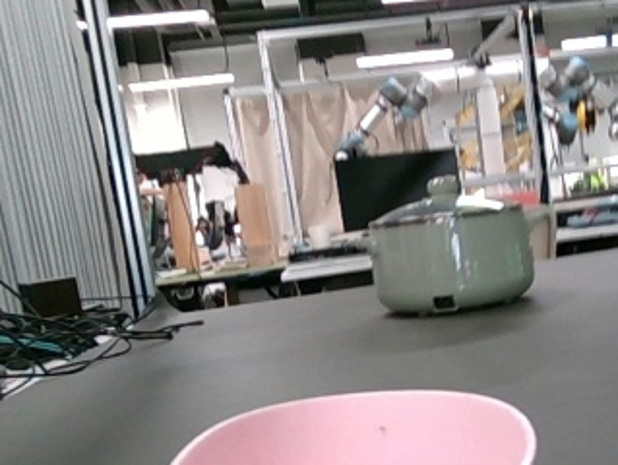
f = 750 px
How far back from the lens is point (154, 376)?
About 92.3cm
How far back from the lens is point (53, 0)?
About 284.8cm
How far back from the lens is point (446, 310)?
About 106.1cm
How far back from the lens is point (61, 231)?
About 283.5cm
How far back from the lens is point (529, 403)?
About 53.1cm
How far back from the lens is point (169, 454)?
About 56.9cm
